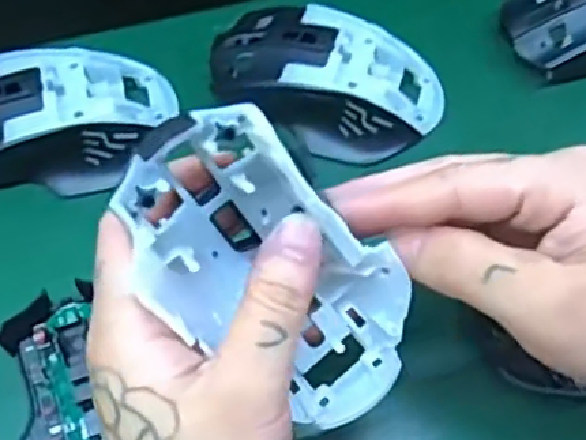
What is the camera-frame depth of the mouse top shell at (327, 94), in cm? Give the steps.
Opposite edges: (232, 24), (427, 136)
Physical span parallel to the image plane ~ 11.1 cm
Apparent span = sqrt((427 - 232)**2 + (136 - 24)**2) = 225 px
Focal length ~ 770 px
Distance = focal length * physical span / apparent span = 770 * 11.1 / 225 = 38.0 cm
